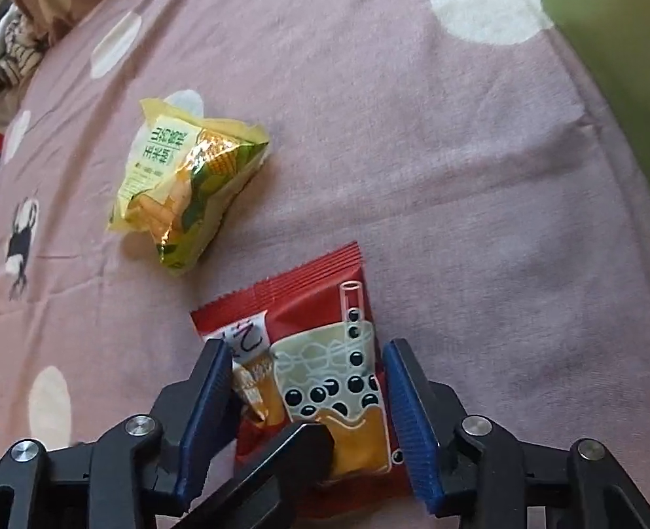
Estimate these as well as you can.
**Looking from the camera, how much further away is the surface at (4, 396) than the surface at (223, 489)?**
About 16.6 cm.

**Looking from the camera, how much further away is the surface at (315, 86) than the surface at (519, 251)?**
About 5.7 cm.

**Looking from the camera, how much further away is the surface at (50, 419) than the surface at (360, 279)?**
About 9.3 cm.

